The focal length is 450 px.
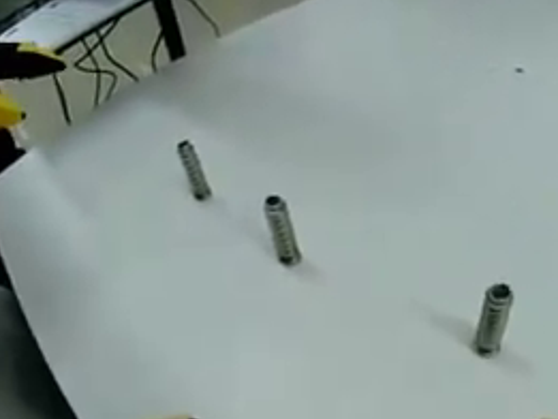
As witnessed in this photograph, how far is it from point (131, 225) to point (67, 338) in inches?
4.99

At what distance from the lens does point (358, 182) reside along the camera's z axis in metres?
0.388

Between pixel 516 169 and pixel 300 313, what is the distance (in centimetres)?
22.9

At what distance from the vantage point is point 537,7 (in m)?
0.677

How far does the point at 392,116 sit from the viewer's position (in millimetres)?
459

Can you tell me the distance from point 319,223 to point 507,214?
15.1 cm

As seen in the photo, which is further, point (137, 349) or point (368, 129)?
point (368, 129)

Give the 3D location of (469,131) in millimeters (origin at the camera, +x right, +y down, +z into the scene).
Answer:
(186, -79, 415)

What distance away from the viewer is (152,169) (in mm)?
477

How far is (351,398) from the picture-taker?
24.5cm

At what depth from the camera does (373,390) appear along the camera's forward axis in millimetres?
246

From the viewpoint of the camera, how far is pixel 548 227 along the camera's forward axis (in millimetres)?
303

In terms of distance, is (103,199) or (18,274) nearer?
(18,274)

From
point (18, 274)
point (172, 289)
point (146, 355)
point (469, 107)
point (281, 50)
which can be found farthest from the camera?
point (281, 50)

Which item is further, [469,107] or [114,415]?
[469,107]

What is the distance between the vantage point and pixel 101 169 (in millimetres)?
507

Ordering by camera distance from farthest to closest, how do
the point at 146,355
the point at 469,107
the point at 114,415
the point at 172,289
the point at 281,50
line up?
the point at 281,50 > the point at 469,107 > the point at 172,289 > the point at 146,355 > the point at 114,415

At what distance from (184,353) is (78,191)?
28.0 cm

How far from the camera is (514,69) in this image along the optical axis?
0.499 metres

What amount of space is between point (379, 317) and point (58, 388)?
0.258 meters

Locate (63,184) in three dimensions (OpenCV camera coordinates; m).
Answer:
(-0.263, -0.032, 0.505)

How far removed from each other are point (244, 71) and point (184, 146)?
0.930ft

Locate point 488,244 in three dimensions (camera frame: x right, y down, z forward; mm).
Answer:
(153, 25, 306)
